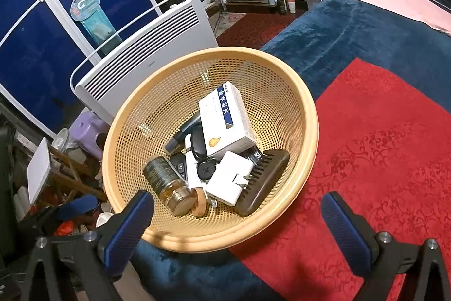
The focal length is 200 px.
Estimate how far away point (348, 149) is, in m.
0.258
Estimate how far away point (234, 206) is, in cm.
23.2
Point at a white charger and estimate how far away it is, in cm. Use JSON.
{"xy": [225, 185], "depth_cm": 23.8}
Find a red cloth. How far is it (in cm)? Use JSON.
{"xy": [402, 161], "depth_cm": 22.7}
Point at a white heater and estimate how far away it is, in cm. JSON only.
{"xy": [182, 31], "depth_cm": 87.0}
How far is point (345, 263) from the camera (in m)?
0.185
